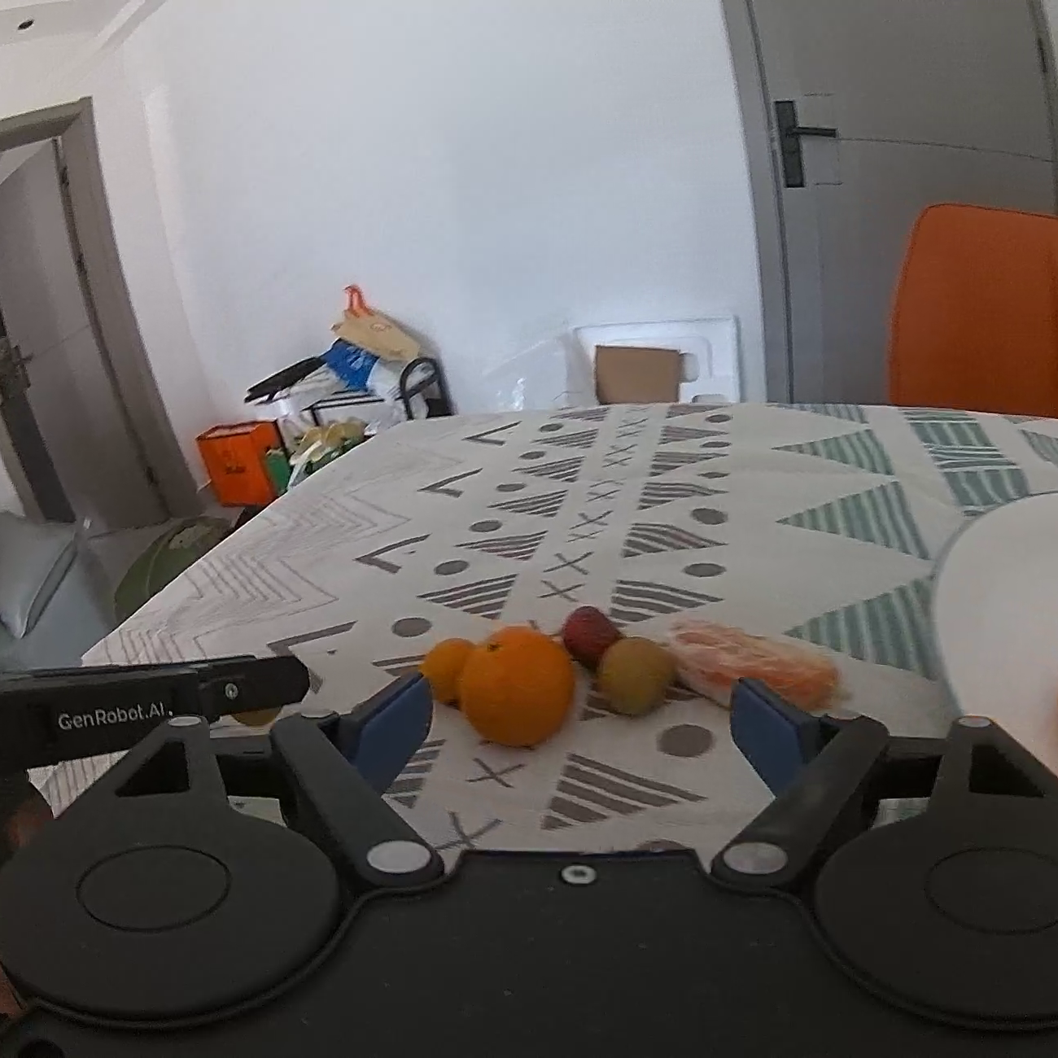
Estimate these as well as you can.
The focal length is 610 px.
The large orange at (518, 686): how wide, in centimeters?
I'd say 4.1 cm.

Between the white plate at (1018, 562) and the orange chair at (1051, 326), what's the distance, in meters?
Looks like 0.536 m.

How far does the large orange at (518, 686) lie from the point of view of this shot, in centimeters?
That's 19.3 cm.

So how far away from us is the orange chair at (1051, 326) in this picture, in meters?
Maybe 0.506 m.

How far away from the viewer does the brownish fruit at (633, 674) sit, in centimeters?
Roughly 20.2 cm from the viewpoint.

